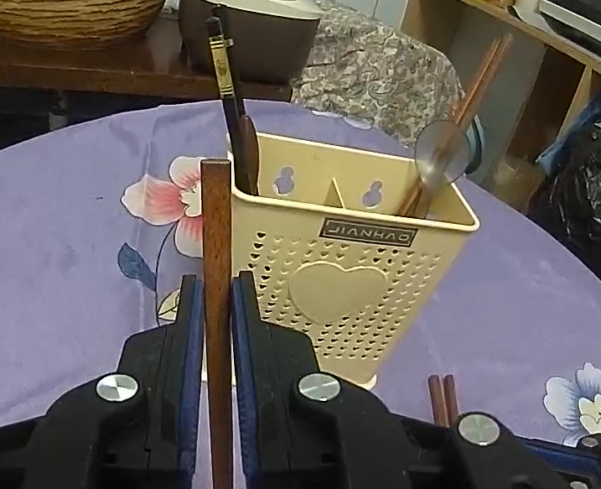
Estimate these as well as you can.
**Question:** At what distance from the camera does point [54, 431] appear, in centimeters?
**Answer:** The depth is 6.9 cm.

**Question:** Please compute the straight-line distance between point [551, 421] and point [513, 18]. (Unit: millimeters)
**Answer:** Best guess: 892 mm.

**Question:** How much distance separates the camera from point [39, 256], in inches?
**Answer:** Roughly 14.5 in from the viewpoint.

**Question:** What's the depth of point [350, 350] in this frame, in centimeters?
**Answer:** About 33.3 cm.

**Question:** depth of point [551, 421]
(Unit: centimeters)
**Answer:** 37.9 cm, roughly.

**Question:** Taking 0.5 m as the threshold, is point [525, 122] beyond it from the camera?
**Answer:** Yes

